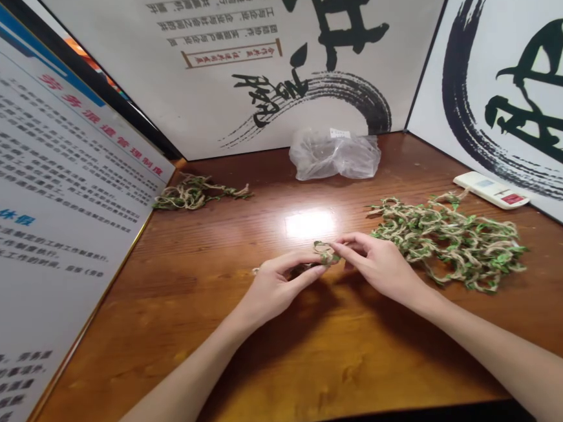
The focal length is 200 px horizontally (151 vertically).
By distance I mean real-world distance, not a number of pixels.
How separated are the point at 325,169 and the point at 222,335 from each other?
0.409 m

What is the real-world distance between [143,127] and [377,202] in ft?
2.282

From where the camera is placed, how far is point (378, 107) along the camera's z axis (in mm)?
508

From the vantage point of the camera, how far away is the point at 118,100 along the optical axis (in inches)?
22.65

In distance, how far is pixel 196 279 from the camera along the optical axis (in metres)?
0.369

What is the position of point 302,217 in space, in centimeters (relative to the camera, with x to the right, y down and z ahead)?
(4.6, 1.6, 40.4)

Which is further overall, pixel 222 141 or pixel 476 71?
pixel 222 141

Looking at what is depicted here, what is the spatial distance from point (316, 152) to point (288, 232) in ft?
0.915

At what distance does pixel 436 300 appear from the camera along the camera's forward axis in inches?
7.70

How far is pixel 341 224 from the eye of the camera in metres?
0.371

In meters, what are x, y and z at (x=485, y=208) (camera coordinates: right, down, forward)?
(0.388, -0.005, 0.332)

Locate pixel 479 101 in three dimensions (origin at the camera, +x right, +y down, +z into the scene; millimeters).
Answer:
(382, -281, 322)

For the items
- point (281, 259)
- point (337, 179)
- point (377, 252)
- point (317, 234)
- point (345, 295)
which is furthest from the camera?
point (337, 179)

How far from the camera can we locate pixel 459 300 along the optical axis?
0.252 metres

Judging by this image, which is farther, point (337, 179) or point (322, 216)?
point (337, 179)

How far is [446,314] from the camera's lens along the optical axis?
18.7 centimetres

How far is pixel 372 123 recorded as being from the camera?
1.805 ft

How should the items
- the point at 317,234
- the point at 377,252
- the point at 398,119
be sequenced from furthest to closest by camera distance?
the point at 398,119 → the point at 317,234 → the point at 377,252

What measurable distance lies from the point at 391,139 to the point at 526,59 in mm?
325

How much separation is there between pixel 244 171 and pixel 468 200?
56.5 centimetres

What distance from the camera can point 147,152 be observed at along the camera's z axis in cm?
55.6

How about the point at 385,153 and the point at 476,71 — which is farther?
the point at 385,153

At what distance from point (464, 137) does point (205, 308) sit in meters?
0.658
